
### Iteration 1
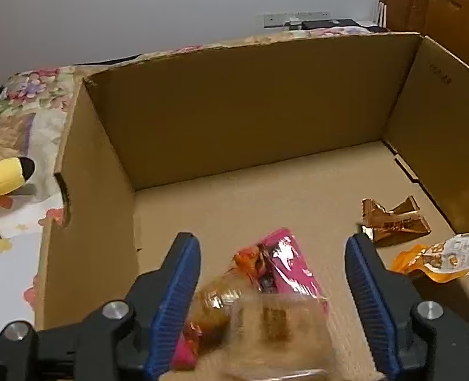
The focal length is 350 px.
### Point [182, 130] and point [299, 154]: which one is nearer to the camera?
point [182, 130]

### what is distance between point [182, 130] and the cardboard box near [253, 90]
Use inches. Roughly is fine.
about 3 inches

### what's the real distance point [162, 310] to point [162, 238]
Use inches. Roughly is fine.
about 8 inches


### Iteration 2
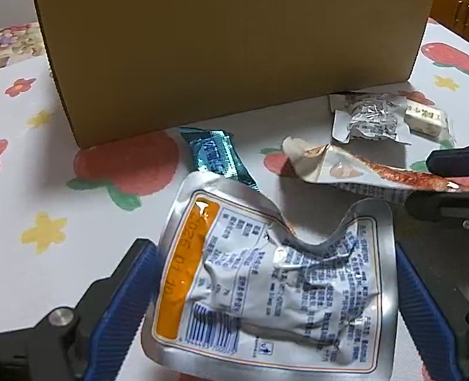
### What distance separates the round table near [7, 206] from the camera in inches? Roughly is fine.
about 8 inches

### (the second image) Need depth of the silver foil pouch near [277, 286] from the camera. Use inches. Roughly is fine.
about 4 inches


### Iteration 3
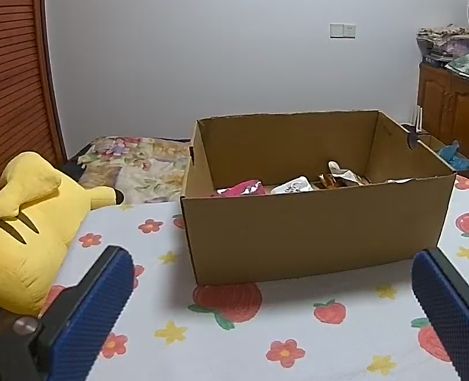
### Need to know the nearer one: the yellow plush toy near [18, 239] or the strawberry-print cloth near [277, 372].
the strawberry-print cloth

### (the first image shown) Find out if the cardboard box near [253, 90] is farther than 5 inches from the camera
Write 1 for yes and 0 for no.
1

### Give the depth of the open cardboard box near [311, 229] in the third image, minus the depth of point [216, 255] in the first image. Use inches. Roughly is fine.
3 inches

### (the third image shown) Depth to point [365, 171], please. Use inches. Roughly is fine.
about 23 inches

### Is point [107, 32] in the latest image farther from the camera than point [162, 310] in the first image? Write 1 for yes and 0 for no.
1

